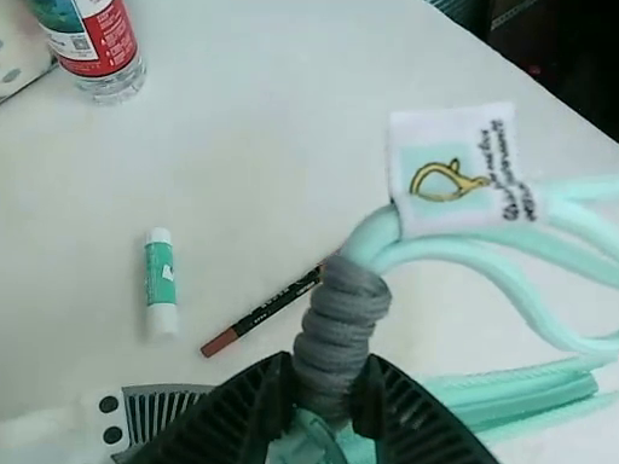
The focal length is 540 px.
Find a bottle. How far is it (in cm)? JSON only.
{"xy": [91, 35], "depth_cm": 38.3}
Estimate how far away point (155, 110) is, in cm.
43.0
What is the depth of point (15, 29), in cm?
40.2
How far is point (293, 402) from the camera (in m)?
0.13
